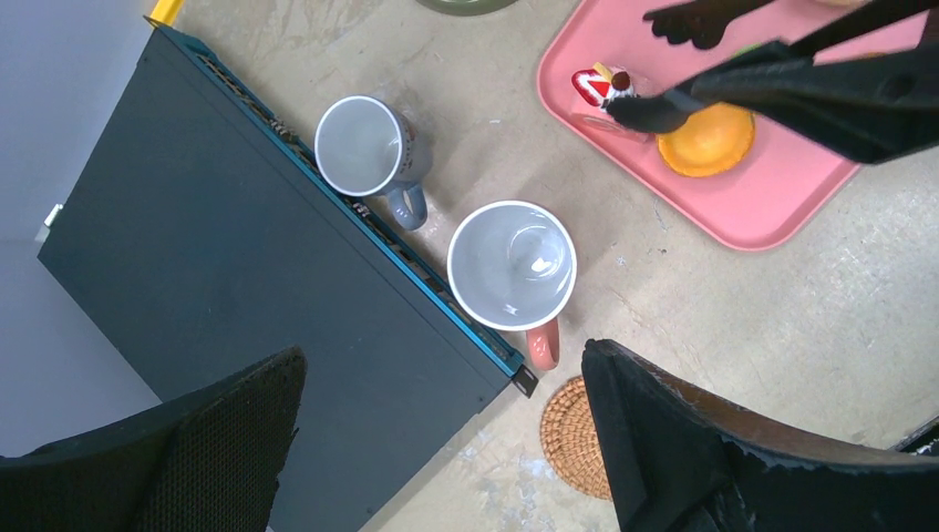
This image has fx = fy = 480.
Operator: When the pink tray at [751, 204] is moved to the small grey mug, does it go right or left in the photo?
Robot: left
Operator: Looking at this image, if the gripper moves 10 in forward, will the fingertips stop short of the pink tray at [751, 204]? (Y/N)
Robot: N
